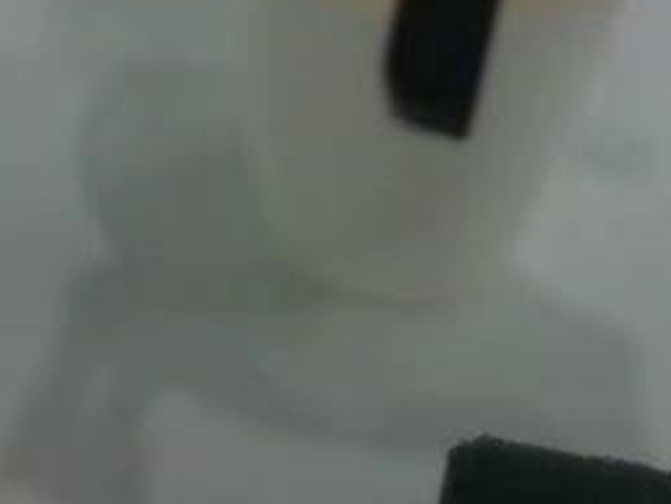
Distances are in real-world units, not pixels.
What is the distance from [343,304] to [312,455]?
31mm

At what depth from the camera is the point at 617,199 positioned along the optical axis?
0.29m

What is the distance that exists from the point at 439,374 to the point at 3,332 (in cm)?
7.5

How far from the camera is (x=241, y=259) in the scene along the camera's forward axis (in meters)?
0.28

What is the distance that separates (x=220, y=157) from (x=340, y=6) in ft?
0.30

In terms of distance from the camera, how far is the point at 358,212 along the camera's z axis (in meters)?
0.25

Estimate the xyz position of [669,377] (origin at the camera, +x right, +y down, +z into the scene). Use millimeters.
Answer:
(57, 21, 273)

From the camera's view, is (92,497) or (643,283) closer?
(92,497)

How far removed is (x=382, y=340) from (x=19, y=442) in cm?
6.4

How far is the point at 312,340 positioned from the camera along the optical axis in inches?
10.73

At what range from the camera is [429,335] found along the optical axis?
0.901 feet

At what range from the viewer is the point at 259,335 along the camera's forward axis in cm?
27.3

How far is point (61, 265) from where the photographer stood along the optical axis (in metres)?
0.28

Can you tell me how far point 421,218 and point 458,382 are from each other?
0.03 metres

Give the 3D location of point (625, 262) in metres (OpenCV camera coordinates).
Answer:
(0.052, 0.002, 0.286)

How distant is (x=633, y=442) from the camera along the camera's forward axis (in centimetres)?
26.5

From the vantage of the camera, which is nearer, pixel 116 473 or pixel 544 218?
pixel 116 473

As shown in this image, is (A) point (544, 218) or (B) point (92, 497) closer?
(B) point (92, 497)

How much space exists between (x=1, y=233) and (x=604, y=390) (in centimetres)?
10.9

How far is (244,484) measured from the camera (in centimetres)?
25.6

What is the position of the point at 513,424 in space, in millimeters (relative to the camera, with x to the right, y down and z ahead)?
(29, 29, 266)
